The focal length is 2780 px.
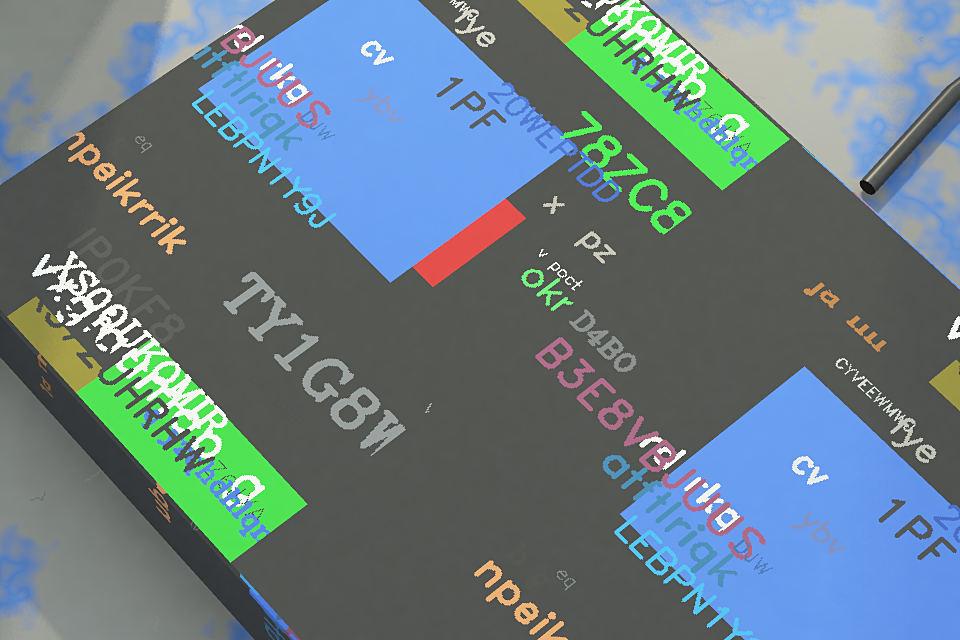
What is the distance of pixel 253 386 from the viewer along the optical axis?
23.69 inches

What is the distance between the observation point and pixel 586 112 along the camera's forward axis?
25.20 inches

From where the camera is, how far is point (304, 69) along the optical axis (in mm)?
644

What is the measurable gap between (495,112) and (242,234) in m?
0.066

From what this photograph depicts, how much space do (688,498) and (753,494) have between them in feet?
0.046

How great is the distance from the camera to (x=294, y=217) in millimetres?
624

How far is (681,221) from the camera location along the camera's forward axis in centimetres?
62.6

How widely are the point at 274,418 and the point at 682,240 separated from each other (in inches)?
3.97

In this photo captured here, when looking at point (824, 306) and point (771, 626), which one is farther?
point (824, 306)

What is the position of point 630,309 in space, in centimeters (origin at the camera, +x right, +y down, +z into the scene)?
(3.3, -0.2, 61.4)

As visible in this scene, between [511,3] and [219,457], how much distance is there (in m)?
0.136

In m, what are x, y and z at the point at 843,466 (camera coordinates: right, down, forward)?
(0.078, 0.031, 0.596)

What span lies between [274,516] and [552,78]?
0.128 m

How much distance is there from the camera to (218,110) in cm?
63.8

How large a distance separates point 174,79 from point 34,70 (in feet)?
0.166

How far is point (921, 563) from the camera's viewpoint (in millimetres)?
585

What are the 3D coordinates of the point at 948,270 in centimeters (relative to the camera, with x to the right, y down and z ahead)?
(11.0, -1.2, 65.3)

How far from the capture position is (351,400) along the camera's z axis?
60.1 cm

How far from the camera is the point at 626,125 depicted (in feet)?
2.095
